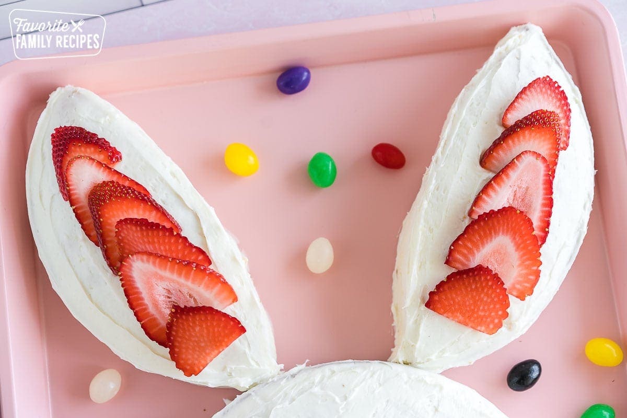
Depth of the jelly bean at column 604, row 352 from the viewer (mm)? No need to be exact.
About 462 mm
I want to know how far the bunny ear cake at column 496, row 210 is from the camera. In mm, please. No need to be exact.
About 435 mm
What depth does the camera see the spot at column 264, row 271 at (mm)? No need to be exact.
About 483 mm
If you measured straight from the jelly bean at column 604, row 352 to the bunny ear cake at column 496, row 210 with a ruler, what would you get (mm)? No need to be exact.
About 106 mm
